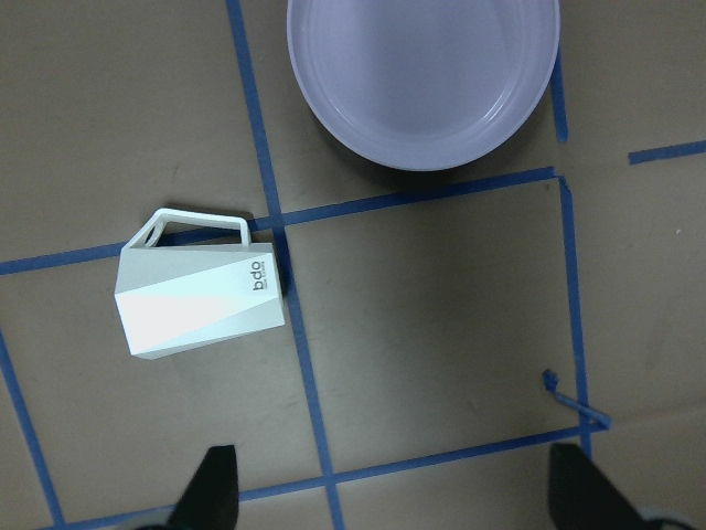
Q: wrist view, fingers at the plate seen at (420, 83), up or down?
A: up
Q: Does the TCP fall short of the plate after 50 centimetres along its heading? Yes or no?
A: No.
Q: Tell me whether the plate is left or right of the end effector.
A: right
